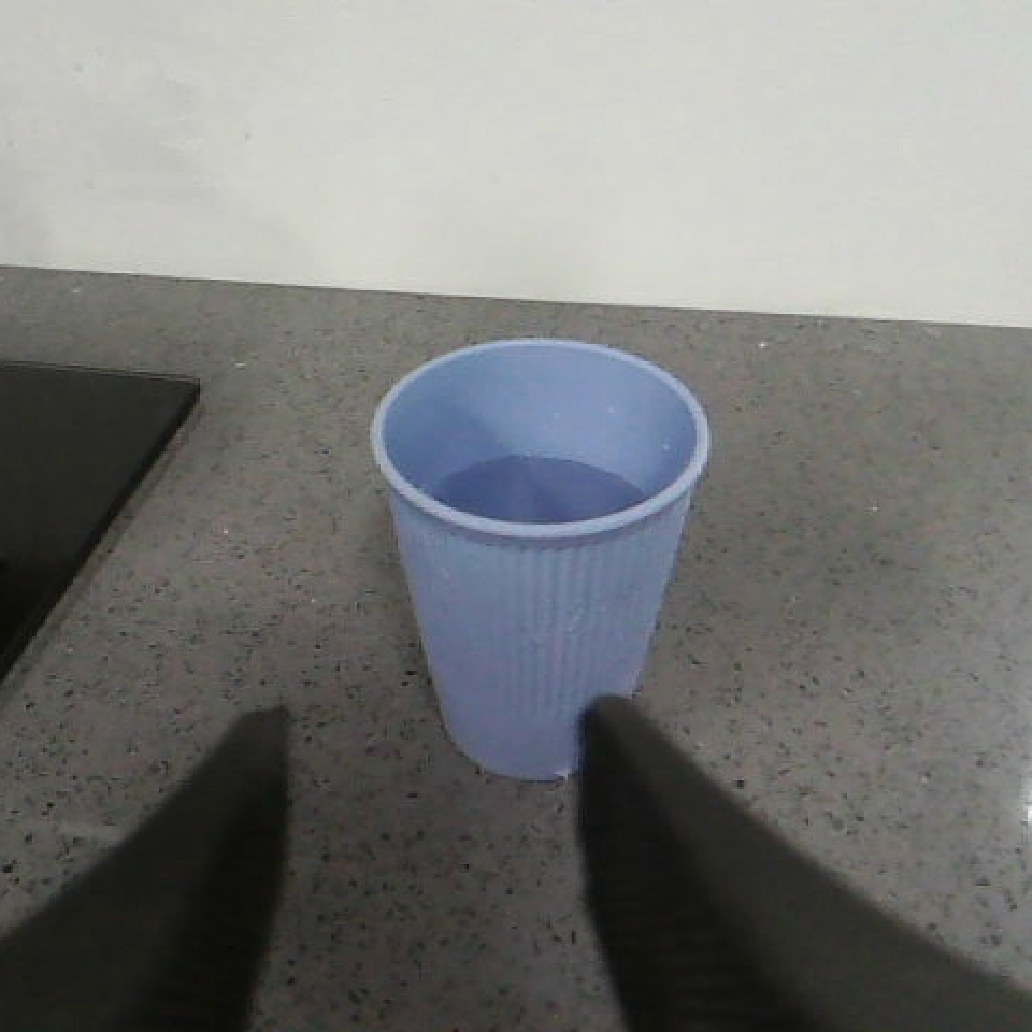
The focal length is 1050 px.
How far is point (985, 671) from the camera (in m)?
0.33
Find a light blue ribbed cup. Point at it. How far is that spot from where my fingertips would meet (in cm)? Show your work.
Where the fingertips would meet: pixel (448, 779), depth ≈ 11.7 cm
Light blue ribbed cup: pixel (536, 613), depth ≈ 24.7 cm
Ahead = object depth − fingertip depth = 24.7 − 11.7 = 13.0 cm
Right of the fingertips ≈ 2.1 cm
Down from the fingertips ≈ -0.4 cm
Straight-line distance = √(ahead² + right² + down²) = √(13.0² + 2.1² + (-0.4)²) = 13.2 cm
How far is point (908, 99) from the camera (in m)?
0.43
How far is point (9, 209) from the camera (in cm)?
55.6
